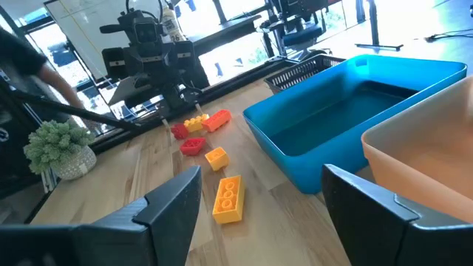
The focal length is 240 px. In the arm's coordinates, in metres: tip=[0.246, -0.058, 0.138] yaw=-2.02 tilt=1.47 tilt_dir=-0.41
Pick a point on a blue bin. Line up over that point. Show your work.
Blue bin: pixel (309, 122)
Where the gripper would land: below the image
Offset right in the image ≈ 0.069 m
Offset up in the image ≈ 0.316 m
Image right, in the arm's axes = (cos(yaw), sin(yaw)) = (cos(-2.02), sin(-2.02)) = (-0.434, -0.901)
Image up, in the arm's axes = (-sin(yaw), cos(yaw)) = (0.901, -0.434)
Move = offset right × image right + offset up × image up = 0.069 × (-0.434, -0.901) + 0.316 × (0.901, -0.434) = (0.255, -0.199) m
Goal = tip + move = (0.246, -0.058) + (0.255, -0.199) = (0.501, -0.257) m
Distance to move = √(0.255² + (-0.199)²) = 0.323 m
Lined up already (within 0.02 m)? 0.323 ≥ 0.02, so no
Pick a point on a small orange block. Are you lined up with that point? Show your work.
Small orange block: pixel (227, 213)
Where the gripper would land: below the image
Offset right in the image ≈ -0.078 m
Offset up in the image ≈ 0.130 m
Image right, in the arm's axes = (cos(yaw), sin(yaw)) = (cos(-2.02), sin(-2.02)) = (-0.434, -0.901)
Image up, in the arm's axes = (-sin(yaw), cos(yaw)) = (0.901, -0.434)
Move = offset right × image right + offset up × image up = -0.078 × (-0.434, -0.901) + 0.130 × (0.901, -0.434) = (0.151, 0.014) m
Goal = tip + move = (0.246, -0.058) + (0.151, 0.014) = (0.397, -0.044) m
Distance to move = √(0.151² + 0.014²) = 0.152 m
Lined up (within 0.02 m)? 0.152 ≥ 0.02, so no
